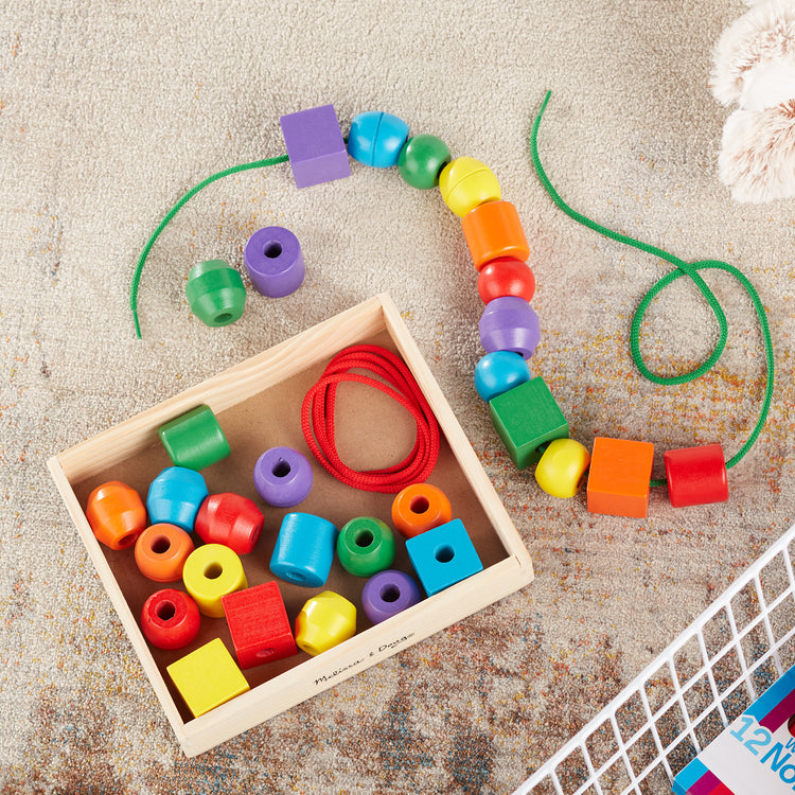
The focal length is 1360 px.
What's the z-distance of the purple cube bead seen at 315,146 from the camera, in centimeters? 80.0 cm
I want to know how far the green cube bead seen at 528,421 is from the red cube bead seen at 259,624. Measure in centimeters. 18.1 cm
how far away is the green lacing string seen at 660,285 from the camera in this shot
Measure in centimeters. 79.7 cm
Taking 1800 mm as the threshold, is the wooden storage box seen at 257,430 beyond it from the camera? no
